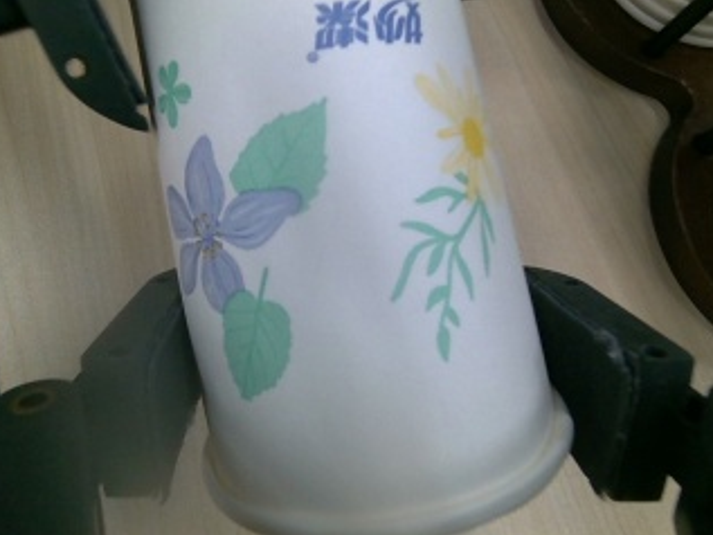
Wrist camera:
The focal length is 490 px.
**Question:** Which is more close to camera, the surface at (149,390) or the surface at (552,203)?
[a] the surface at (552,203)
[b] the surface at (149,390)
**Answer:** b

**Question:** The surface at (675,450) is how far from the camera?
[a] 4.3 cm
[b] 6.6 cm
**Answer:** b

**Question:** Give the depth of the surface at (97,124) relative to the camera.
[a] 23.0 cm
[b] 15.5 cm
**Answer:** b

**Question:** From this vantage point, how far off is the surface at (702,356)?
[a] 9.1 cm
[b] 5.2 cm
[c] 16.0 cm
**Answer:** c

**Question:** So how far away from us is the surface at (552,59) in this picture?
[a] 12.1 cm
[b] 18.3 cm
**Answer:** b

